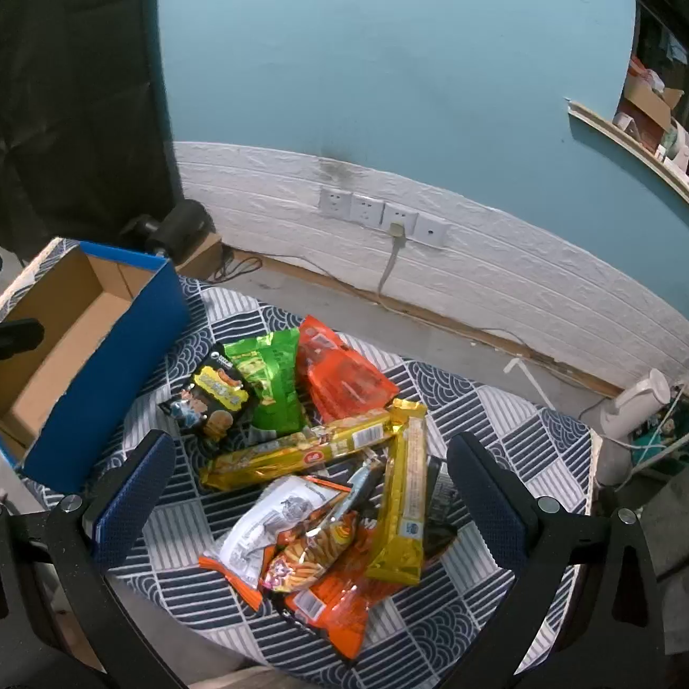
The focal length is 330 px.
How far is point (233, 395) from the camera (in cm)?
36.5
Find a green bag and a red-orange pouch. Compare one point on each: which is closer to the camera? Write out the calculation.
Green bag: at (272, 382), depth ≈ 32.6 cm
Red-orange pouch: at (341, 376), depth ≈ 38.6 cm
Comparison: 32.6 < 38.6
Closer: green bag
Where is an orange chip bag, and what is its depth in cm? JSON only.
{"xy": [350, 593], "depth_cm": 21.1}
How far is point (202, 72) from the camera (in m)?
0.608
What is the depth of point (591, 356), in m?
0.752
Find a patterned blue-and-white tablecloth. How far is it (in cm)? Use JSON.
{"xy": [501, 414], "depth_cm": 37.6}
